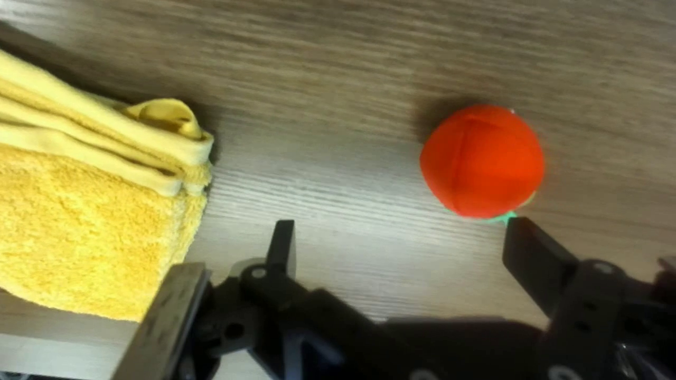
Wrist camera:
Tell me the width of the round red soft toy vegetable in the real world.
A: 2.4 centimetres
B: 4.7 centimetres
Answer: B
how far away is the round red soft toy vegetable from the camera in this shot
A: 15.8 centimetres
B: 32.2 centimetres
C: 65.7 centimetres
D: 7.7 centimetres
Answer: A
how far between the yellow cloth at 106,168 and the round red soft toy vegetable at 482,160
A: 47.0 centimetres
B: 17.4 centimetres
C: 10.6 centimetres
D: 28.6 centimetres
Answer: B
